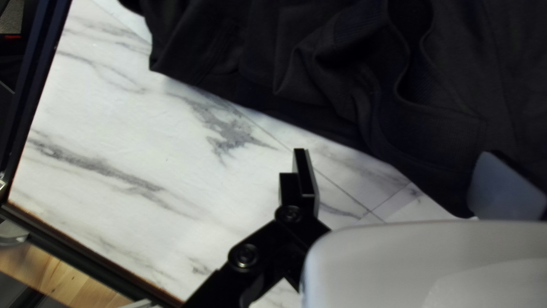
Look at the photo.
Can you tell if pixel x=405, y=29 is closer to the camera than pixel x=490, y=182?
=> no
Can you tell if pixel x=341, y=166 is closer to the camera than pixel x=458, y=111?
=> no
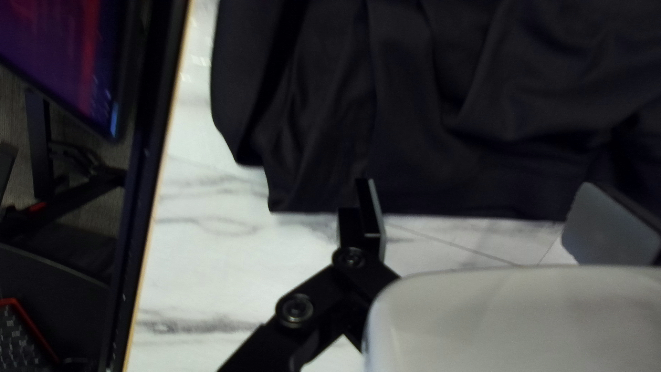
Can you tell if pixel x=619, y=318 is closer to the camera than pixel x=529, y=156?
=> yes
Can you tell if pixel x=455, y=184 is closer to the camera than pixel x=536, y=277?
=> no
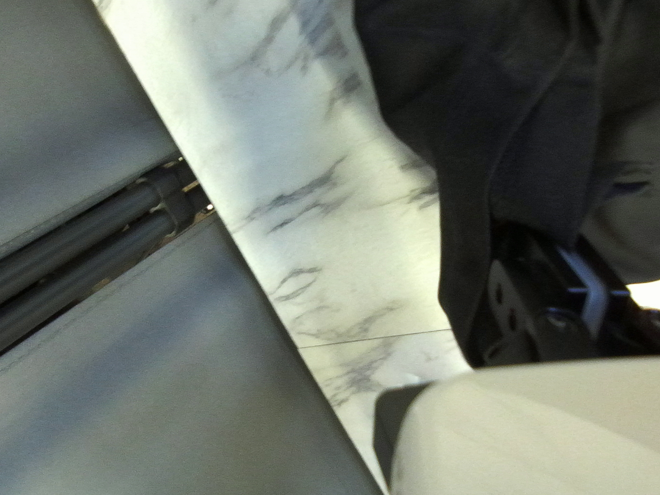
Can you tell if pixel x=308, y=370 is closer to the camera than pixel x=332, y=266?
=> no
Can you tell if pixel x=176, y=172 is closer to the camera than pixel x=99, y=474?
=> no
